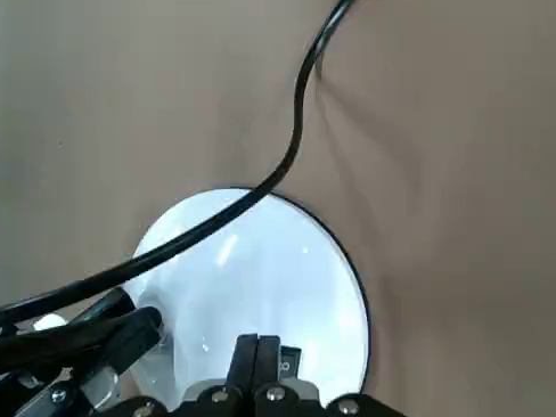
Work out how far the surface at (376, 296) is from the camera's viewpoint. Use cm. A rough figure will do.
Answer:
I'd say 20 cm.
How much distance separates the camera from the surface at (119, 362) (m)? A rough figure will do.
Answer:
Approximately 0.19 m.
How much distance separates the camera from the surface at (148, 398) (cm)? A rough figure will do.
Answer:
11 cm, roughly.
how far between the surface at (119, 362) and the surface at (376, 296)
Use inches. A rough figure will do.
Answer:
Estimated: 5 in.
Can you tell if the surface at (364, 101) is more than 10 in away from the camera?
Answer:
no
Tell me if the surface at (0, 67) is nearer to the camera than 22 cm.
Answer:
no
